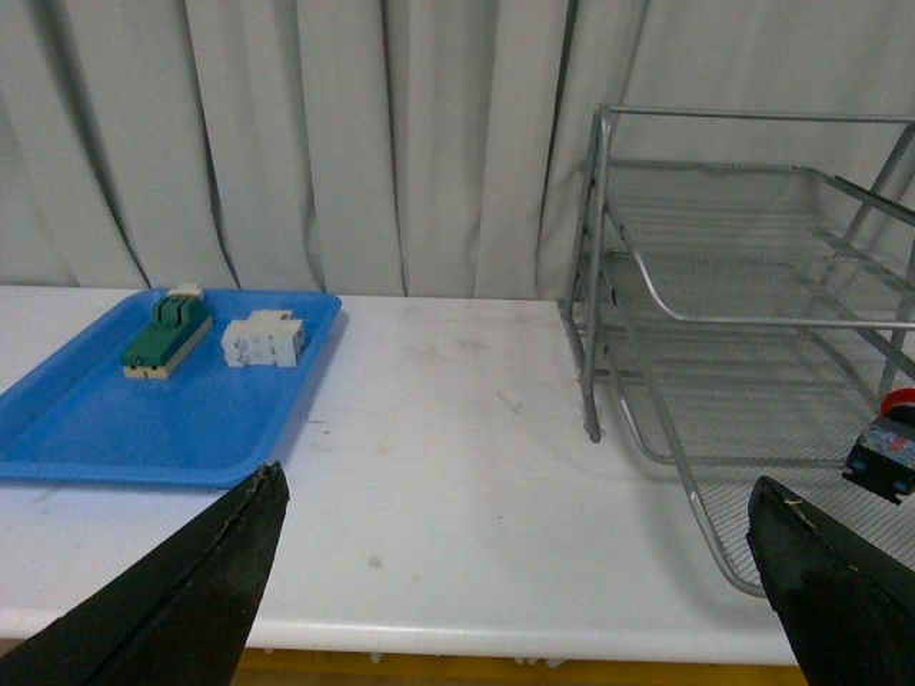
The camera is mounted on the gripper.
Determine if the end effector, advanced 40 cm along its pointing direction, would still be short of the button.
No
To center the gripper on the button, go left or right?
right
